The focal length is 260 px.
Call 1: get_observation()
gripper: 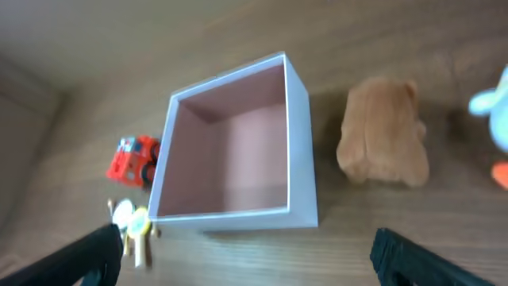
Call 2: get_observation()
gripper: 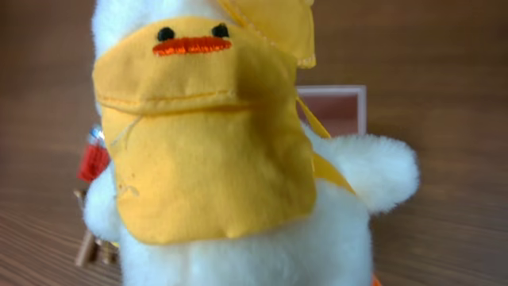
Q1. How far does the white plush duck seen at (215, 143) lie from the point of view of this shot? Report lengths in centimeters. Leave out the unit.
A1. 5.7

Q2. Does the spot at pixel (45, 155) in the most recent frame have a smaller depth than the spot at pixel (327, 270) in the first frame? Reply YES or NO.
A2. NO

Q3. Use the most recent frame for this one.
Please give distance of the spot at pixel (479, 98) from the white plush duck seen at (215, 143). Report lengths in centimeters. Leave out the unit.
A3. 33.6

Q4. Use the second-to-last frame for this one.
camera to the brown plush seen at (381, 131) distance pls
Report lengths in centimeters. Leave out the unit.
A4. 22.6

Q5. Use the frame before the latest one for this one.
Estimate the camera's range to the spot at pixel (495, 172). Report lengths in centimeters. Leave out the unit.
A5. 23.4

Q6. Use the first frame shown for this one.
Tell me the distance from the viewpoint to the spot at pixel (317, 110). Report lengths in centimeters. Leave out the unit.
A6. 36.7

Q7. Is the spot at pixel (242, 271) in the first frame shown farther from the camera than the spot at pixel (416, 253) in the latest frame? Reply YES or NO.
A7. YES

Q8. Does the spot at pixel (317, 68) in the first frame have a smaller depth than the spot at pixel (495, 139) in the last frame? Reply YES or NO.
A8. NO

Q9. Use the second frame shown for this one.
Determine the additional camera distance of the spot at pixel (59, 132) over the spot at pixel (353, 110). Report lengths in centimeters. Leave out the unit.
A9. 19.7

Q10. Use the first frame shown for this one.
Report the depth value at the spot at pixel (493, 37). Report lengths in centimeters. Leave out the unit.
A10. 29.0

